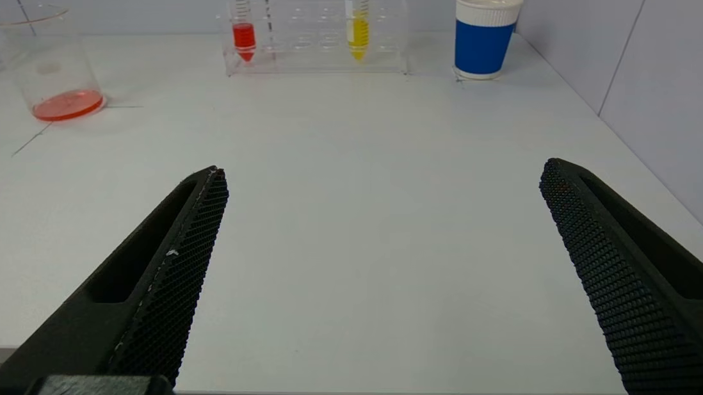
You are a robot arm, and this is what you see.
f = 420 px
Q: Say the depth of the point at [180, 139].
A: roughly 419 mm
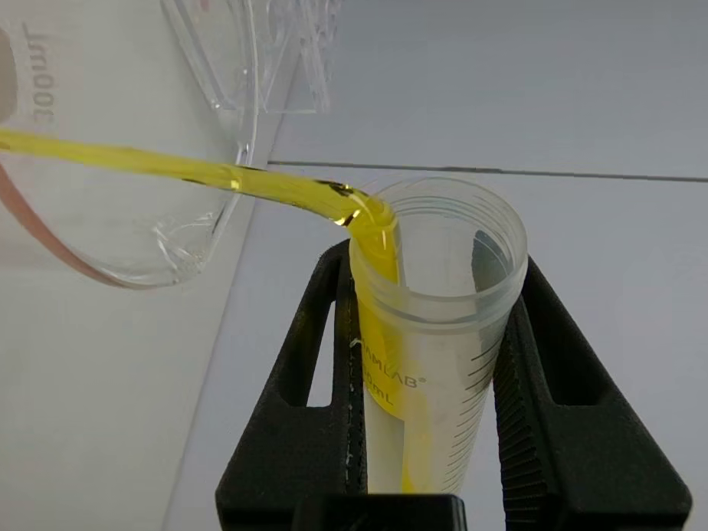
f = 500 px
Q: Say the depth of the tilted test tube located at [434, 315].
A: roughly 90 mm
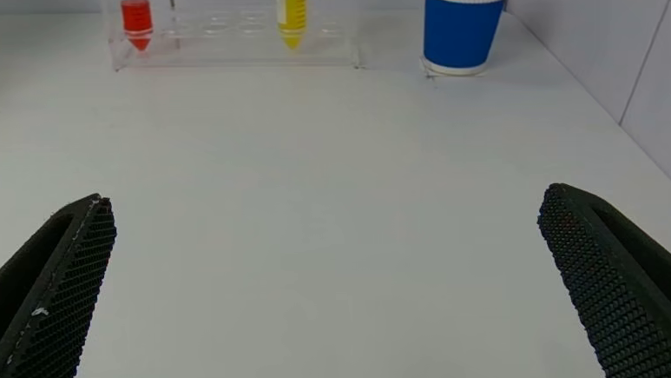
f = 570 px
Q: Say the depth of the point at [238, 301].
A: roughly 292 mm
